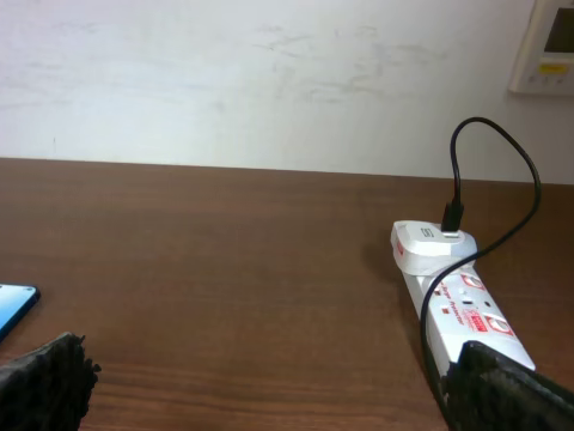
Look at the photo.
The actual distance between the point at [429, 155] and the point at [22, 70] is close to 63.1 centimeters.
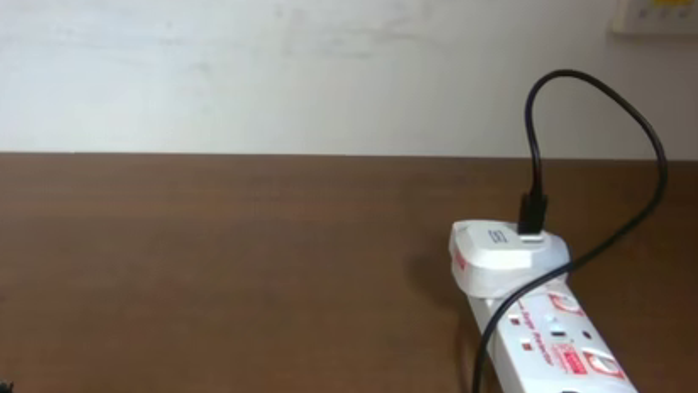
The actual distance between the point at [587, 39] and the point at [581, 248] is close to 24.3 centimeters.
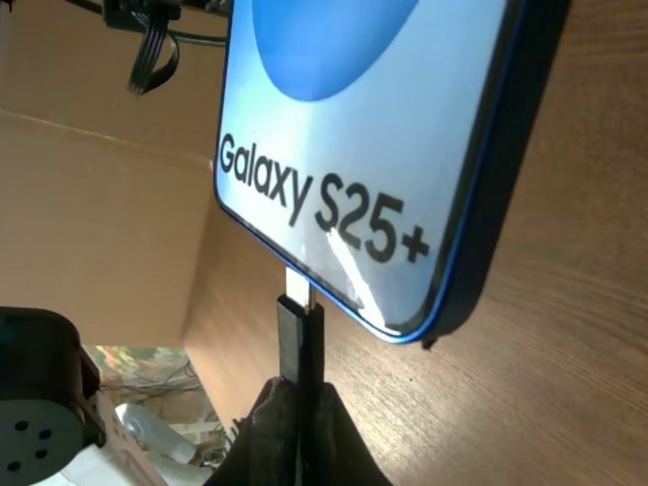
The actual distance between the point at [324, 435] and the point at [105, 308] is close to 88.5 centimeters.
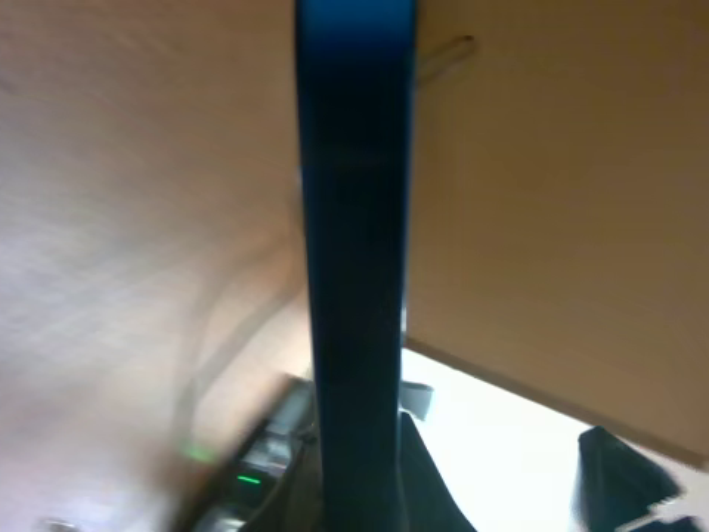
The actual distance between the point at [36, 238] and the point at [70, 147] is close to 5.2 centimeters.
